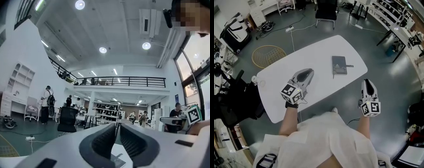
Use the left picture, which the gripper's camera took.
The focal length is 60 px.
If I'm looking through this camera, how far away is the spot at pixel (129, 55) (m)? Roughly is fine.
5.18 m.
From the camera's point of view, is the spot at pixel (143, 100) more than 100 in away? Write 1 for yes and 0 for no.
1
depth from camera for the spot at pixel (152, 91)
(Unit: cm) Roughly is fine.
323 cm.
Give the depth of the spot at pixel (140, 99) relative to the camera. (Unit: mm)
5292 mm.
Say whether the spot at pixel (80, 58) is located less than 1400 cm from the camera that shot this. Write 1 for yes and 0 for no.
1
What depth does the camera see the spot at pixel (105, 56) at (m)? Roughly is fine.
6.06 m.
